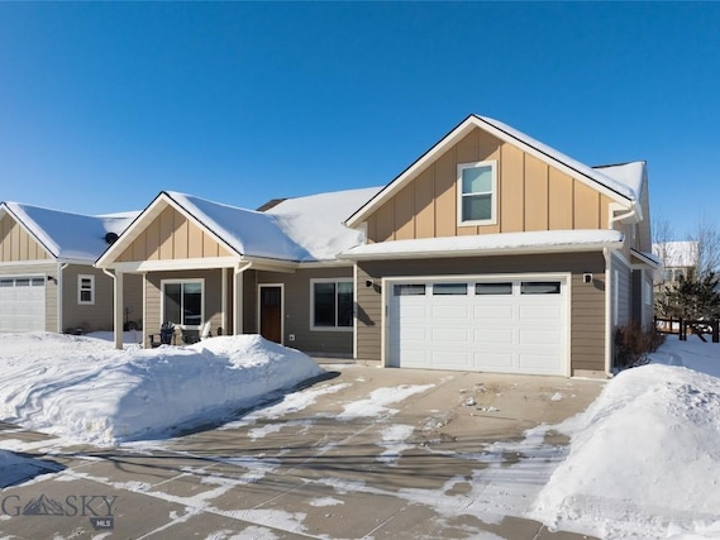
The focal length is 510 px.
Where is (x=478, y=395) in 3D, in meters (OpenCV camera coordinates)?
(2.15, 2.27, 9.27)

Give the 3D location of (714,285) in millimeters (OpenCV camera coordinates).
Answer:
(15950, 684, 22878)

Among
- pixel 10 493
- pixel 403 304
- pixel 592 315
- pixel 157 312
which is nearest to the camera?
pixel 10 493

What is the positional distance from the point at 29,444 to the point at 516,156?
35.2ft

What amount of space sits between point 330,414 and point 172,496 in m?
3.62

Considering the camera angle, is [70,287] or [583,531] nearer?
[583,531]

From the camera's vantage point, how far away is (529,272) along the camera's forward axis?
36.4 ft

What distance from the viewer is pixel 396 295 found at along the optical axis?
12712mm

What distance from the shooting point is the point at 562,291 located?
428 inches

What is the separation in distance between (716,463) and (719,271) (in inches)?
1458

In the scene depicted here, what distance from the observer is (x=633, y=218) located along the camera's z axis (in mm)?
11589

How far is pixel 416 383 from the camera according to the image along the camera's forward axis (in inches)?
414

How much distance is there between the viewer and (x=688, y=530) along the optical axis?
13.0 feet

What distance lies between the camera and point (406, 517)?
14.9 ft

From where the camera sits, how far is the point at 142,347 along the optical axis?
56.6 ft

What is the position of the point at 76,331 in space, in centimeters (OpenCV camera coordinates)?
(-1170, 256, 2149)

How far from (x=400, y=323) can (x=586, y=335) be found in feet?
13.8

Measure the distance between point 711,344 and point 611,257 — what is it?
11.3 metres

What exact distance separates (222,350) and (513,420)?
6612mm

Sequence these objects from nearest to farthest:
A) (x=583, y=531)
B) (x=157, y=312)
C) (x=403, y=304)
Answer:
(x=583, y=531) → (x=403, y=304) → (x=157, y=312)

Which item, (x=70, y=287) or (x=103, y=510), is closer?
(x=103, y=510)

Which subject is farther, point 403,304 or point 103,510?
point 403,304

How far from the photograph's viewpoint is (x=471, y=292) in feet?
38.7
